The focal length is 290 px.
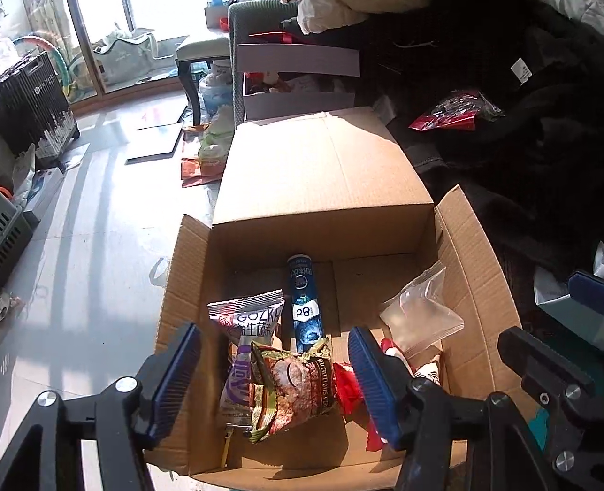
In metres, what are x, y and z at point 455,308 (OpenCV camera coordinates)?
(0.149, 0.059, 0.243)

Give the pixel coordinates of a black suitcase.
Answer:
[34, 105]

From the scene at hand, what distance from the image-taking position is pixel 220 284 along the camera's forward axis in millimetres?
282

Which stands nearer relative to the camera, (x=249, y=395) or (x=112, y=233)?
(x=249, y=395)

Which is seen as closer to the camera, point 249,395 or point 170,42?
point 249,395

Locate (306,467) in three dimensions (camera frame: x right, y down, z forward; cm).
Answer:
(1.0, 20.4, 20.8)

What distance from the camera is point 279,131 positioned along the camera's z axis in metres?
0.398

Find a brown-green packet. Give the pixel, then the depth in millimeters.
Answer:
[296,387], 186 millimeters

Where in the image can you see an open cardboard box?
(320, 180)

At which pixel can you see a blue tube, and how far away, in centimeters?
(304, 307), 28.0 centimeters

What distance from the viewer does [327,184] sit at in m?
0.304

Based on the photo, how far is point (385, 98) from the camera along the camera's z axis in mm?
485

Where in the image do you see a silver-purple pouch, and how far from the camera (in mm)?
(247, 321), 224 mm

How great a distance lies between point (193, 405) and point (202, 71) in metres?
1.538

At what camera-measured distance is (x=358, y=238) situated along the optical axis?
1.016 ft

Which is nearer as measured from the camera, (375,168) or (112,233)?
(375,168)

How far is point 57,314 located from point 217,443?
2.827 ft

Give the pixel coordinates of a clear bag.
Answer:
[421, 316]

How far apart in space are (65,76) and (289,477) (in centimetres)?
267.4

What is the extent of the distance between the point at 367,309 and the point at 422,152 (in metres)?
0.198

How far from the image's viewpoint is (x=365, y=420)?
234 millimetres

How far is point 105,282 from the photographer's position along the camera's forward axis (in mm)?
750

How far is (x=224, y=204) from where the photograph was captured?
0.294 metres
